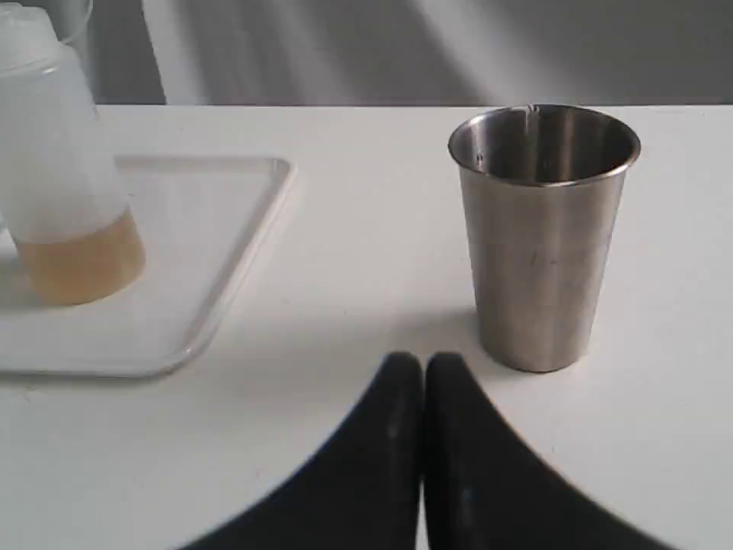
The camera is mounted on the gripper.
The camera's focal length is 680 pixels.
How far is the cup located at (542, 244) from me, looking through this camera, in centimeters?
30.8
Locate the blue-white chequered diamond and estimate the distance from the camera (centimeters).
Blue-white chequered diamond not visible
Estimate the camera's range to the surface at (53, 489). Measure in centimeters.
33.4
Quick one: the surface at (583, 59) or the bottle located at (48, 160), which is farther out from the camera?
surface at (583, 59)
